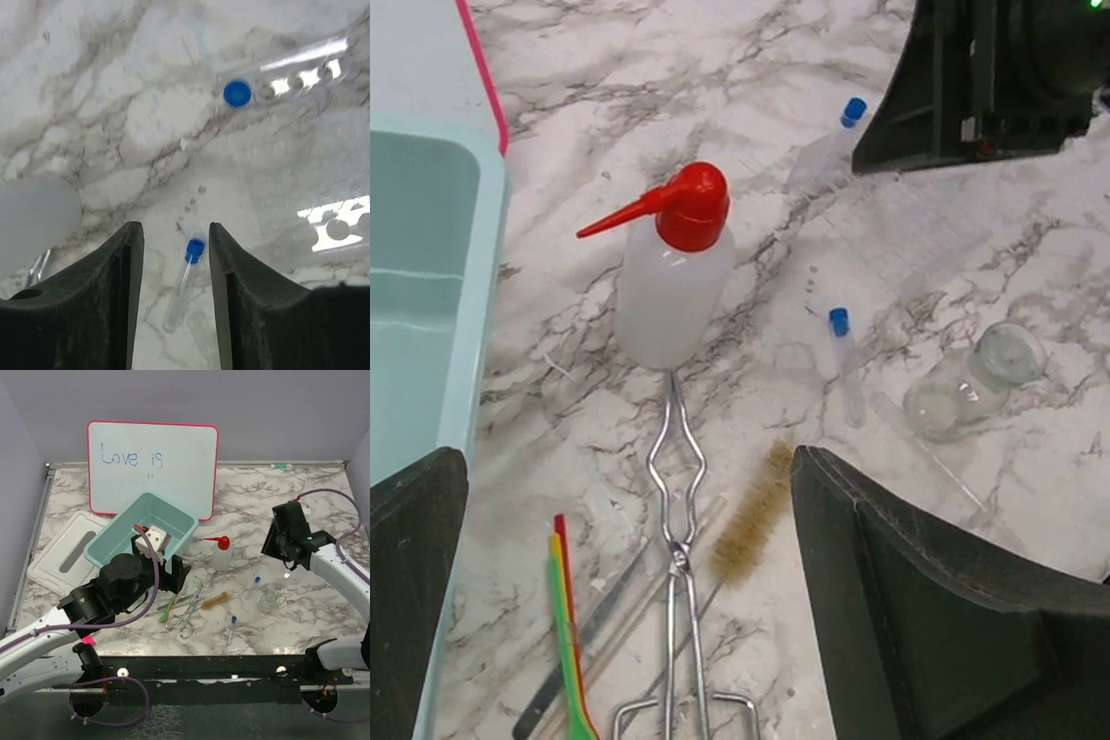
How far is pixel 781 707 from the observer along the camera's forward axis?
35.6 centimetres

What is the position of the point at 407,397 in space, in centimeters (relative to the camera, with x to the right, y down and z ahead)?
(-19.5, 1.6, 37.2)

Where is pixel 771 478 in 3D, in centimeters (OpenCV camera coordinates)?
(1.8, 6.5, 40.3)

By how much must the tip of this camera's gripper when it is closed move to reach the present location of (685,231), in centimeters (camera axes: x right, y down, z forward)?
(-0.3, -8.7, 17.4)

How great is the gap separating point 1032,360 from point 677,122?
1.025 ft

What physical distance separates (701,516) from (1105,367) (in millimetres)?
326

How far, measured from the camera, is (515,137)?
1.566ft

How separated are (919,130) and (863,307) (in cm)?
16.1

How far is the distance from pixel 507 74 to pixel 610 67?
3.21 inches

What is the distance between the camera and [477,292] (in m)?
0.257

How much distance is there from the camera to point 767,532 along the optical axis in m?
0.390

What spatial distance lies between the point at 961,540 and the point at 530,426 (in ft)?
1.080

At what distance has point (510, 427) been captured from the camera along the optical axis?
1.256 ft

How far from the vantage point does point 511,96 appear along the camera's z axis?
1.621 feet

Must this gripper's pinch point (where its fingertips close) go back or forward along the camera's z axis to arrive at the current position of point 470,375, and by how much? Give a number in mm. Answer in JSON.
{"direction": "forward", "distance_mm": 94}

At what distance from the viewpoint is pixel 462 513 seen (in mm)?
138

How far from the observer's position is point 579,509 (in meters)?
0.372

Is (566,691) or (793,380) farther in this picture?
(793,380)

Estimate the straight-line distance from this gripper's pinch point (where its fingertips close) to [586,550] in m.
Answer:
0.239

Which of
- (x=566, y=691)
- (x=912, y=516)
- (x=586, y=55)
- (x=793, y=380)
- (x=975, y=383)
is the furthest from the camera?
(x=586, y=55)

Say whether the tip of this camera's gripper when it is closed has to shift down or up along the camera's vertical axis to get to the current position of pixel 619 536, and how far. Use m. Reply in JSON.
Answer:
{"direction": "down", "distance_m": 0.074}

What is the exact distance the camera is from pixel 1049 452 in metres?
0.472

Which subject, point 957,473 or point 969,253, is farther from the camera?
point 969,253

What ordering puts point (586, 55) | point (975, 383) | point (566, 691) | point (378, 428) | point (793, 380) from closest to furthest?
point (566, 691), point (378, 428), point (975, 383), point (793, 380), point (586, 55)

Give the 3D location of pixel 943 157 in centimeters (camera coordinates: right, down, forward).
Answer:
(9.4, -9.9, 32.4)
